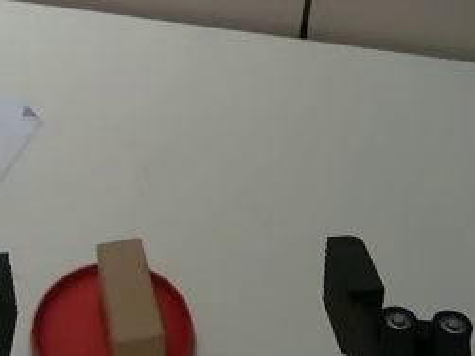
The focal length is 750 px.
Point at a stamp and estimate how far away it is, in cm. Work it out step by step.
Pixel: (131, 311)
Endpoints: (104, 318), (159, 310)
Size in pixels = √((159 − 104)² + (318 − 310)²) = 56 px
Physical size ≈ 1.9 cm
Depth = focal length × physical size ÷ size in pixels = 750 × 1.9 ÷ 56 = 25.4 cm
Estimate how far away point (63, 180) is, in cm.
38.2
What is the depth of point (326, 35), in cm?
48.8
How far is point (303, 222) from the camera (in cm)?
35.9
